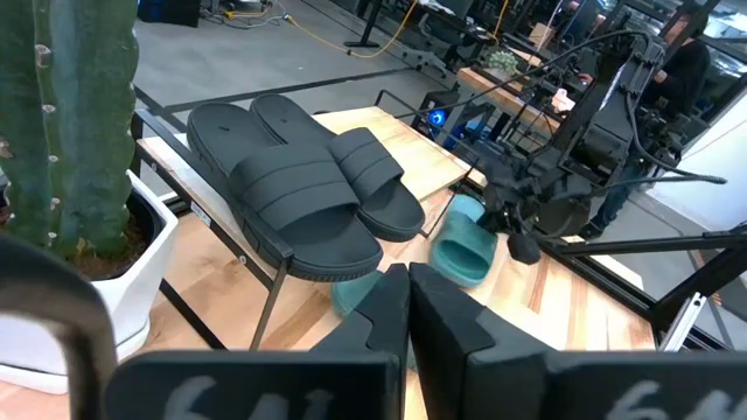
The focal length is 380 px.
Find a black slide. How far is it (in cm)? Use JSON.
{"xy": [286, 181], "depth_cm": 29.8}
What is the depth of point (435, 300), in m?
0.078
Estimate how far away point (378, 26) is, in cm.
485.7
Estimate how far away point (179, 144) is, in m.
0.329
